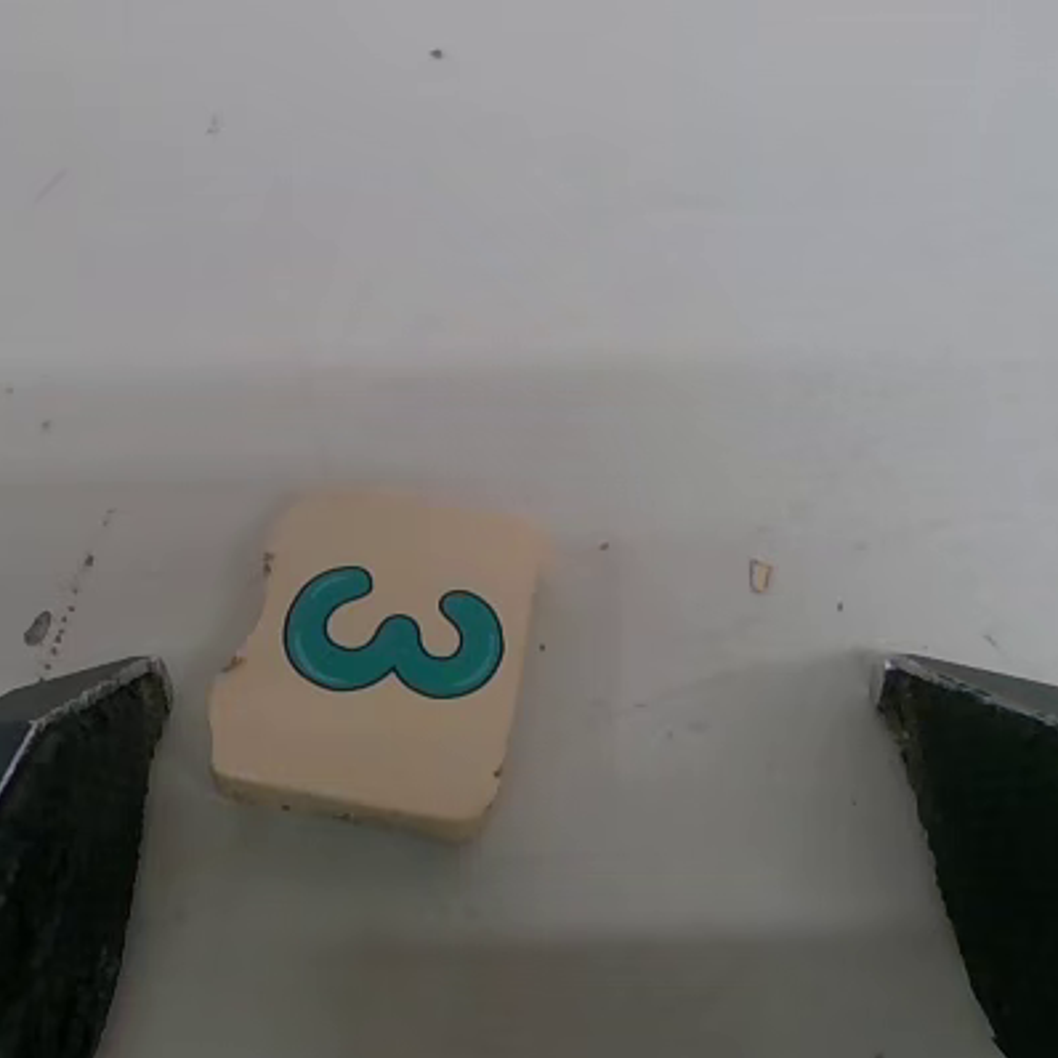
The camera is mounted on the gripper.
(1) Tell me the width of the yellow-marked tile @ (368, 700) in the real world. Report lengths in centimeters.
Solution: 2.6 cm
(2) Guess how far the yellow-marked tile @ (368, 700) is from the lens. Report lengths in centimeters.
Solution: 9.6 cm
